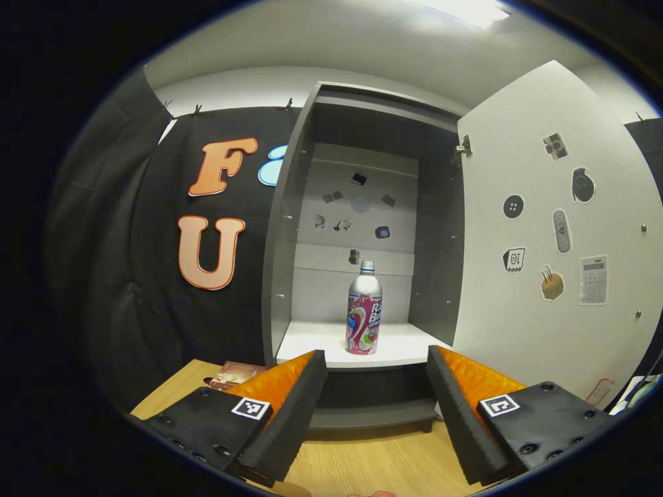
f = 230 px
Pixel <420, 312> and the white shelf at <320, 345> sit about 303 millimeters from each other.
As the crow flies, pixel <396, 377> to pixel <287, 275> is 471 millimeters.
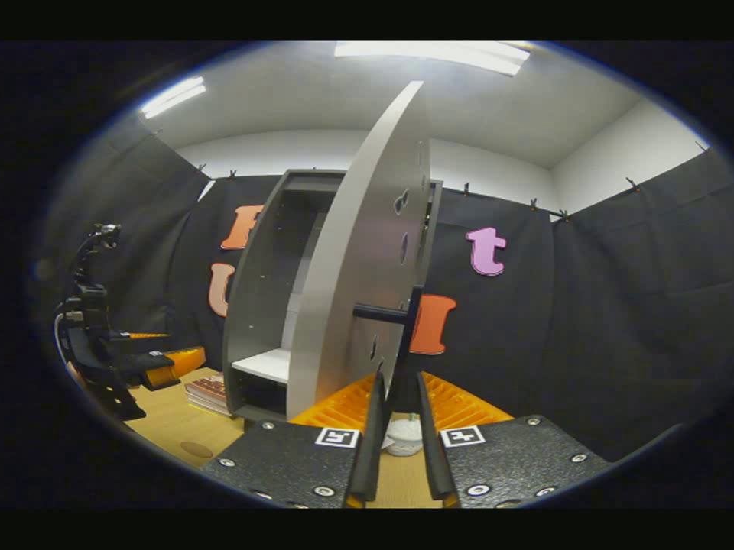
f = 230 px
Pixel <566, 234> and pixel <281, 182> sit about 1296 millimeters from each other.
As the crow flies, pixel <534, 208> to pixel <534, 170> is 995 millimeters.
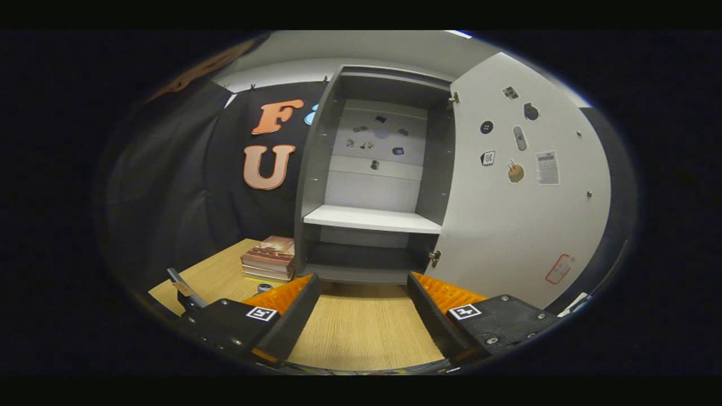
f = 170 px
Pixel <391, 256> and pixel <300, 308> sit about 615 millimeters from each other.
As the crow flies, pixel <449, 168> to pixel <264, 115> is 967 millimeters.
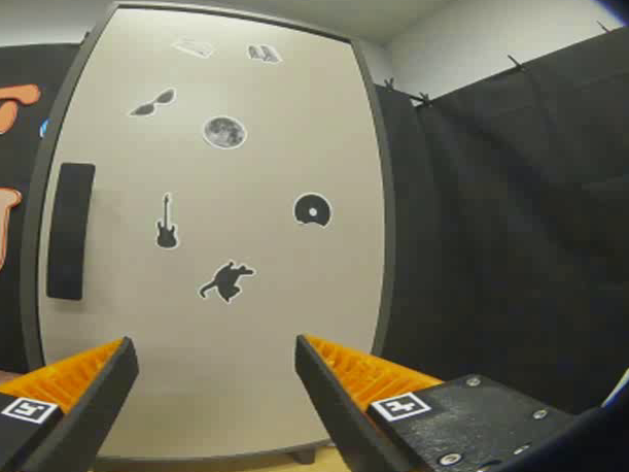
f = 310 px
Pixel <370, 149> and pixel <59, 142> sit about 353 millimeters from each other.
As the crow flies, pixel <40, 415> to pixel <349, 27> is 2413 millimeters.
